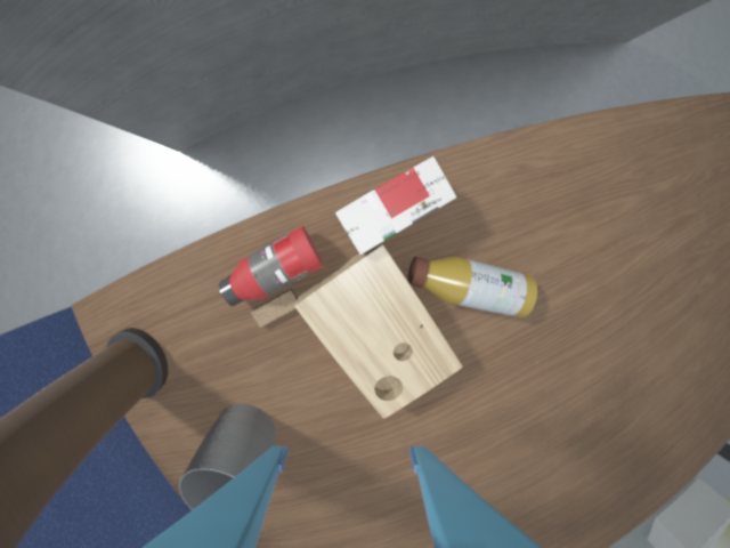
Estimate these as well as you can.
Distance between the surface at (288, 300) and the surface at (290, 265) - 5.5 centimeters
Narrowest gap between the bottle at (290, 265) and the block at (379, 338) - 1.2 centimeters
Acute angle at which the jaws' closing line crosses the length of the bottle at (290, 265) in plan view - 27°
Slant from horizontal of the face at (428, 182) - 0°
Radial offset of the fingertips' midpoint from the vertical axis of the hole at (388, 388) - 8.6 centimeters
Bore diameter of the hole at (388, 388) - 3.0 centimeters
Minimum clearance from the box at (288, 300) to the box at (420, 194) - 8.1 centimeters
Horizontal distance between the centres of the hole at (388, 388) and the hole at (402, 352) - 4.2 centimeters
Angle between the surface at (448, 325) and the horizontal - 0°
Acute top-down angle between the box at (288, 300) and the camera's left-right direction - 28°
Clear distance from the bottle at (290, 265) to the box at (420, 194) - 3.5 centimeters
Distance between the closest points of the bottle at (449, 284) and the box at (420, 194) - 3.5 centimeters
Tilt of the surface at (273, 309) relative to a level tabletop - 1°
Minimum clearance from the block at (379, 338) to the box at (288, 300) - 0.5 centimeters
